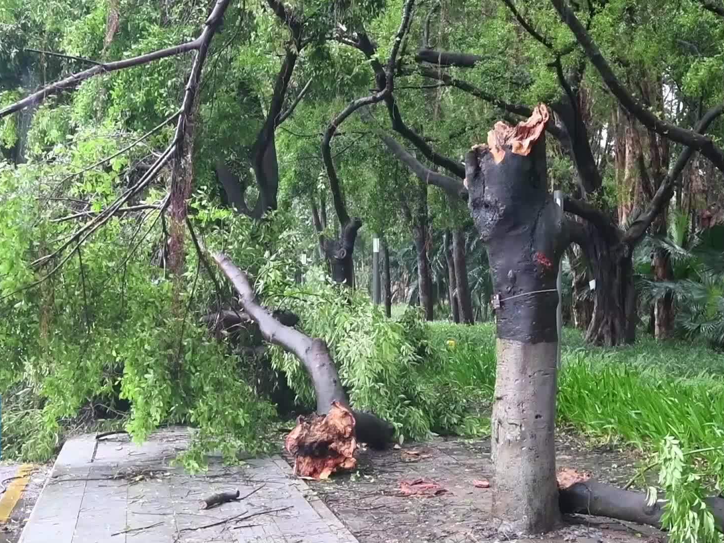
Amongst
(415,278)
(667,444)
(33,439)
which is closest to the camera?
(667,444)

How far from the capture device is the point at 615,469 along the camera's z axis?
774 centimetres

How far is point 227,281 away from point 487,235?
211 inches

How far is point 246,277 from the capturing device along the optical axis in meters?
10.6

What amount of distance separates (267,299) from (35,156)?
346 cm

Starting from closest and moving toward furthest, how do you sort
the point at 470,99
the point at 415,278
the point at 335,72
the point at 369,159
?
the point at 335,72 < the point at 470,99 < the point at 369,159 < the point at 415,278

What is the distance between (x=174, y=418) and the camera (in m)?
9.84

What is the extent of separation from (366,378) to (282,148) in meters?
12.5

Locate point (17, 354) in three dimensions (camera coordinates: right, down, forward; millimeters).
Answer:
(-3003, 726, 7701)

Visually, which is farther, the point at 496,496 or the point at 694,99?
the point at 694,99

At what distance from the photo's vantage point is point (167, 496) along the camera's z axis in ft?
23.5

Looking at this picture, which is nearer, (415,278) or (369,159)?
(369,159)

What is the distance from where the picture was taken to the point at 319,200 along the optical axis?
96.8ft

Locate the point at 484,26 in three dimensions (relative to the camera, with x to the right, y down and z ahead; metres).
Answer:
(1.98, -3.96, 13.94)

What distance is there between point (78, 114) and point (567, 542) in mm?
9792

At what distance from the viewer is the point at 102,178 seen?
7.58 meters

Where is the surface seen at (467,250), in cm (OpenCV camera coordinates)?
(440, -89, 3584)

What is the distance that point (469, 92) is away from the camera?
1412cm

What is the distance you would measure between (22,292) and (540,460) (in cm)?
436

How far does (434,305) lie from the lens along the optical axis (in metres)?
43.8

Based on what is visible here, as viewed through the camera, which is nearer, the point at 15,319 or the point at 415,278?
the point at 15,319

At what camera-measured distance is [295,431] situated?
8028 mm

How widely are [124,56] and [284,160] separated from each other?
8.90 m
